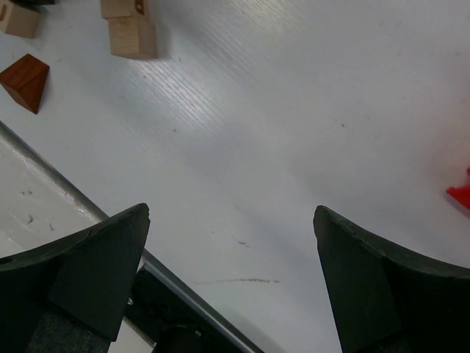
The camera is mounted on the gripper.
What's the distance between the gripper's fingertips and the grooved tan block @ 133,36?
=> Something like 7.5 inches.
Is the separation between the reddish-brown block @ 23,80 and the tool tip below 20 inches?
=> Yep
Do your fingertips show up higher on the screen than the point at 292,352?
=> Yep.
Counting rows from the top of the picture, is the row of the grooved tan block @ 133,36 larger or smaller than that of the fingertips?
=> The row number is smaller for the grooved tan block @ 133,36.
